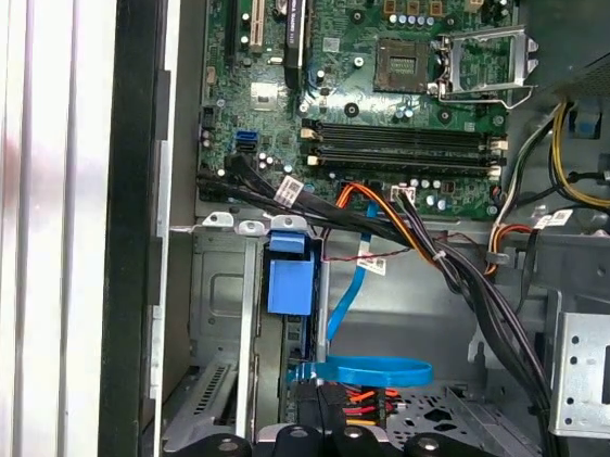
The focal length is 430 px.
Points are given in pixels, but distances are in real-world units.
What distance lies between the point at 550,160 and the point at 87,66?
38.4 centimetres

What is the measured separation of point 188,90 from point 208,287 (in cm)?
15.8

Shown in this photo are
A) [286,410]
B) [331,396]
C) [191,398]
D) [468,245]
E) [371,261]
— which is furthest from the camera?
[468,245]

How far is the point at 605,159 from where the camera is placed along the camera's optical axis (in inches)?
14.31

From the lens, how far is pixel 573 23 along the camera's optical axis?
0.286 metres

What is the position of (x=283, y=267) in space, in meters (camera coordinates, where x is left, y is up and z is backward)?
(0.010, -0.019, -0.208)

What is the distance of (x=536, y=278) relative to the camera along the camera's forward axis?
0.960ft

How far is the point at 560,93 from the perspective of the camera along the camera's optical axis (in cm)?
32.2

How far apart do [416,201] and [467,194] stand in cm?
4.2

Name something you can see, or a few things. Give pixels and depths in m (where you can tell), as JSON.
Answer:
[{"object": "disk", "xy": [291, 289], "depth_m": 0.208}, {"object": "wire connector", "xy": [364, 401]}]

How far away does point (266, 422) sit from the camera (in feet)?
0.699

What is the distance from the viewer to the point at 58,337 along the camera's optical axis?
0.364m

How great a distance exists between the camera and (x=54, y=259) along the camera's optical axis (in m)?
0.364

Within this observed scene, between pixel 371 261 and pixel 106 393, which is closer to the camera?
pixel 106 393

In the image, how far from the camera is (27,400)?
0.364m

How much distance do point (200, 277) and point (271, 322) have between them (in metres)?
0.164

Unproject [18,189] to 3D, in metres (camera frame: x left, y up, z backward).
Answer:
(0.248, 0.034, -0.362)
